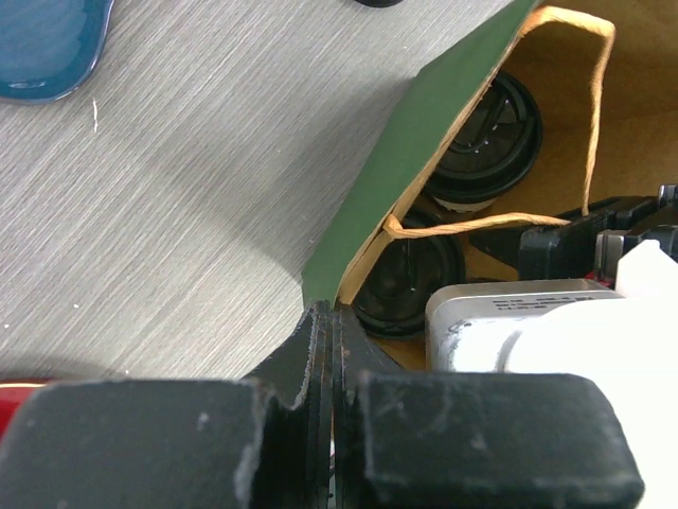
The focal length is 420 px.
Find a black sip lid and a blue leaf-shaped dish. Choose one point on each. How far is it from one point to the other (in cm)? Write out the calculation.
Black sip lid: pixel (491, 156), depth ≈ 25.5 cm
Blue leaf-shaped dish: pixel (53, 39), depth ≈ 29.6 cm
Difference across the image ≈ 31.4 cm
Depth difference = 29.6 − 25.5 = 4.1 cm
Distance = √(difference across the image² + depth difference²) = √(31.4² + 4.1²) = 31.7 cm
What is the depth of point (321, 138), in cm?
36.8
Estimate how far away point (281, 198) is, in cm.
37.1
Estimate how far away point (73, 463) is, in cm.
3.0
